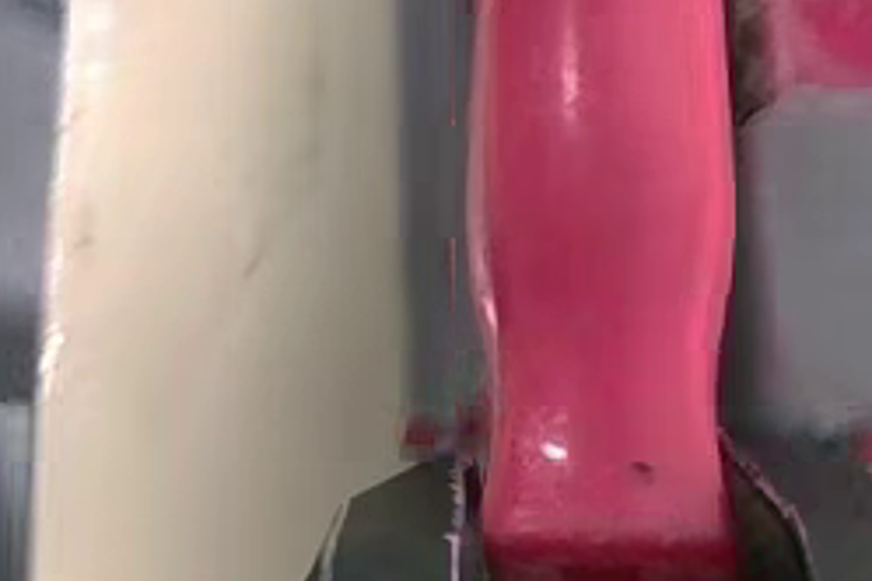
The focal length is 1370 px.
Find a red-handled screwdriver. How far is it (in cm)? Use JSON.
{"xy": [600, 64], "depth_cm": 10.6}
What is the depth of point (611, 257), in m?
0.099
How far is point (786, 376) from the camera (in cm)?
11.5
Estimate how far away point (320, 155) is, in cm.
14.2
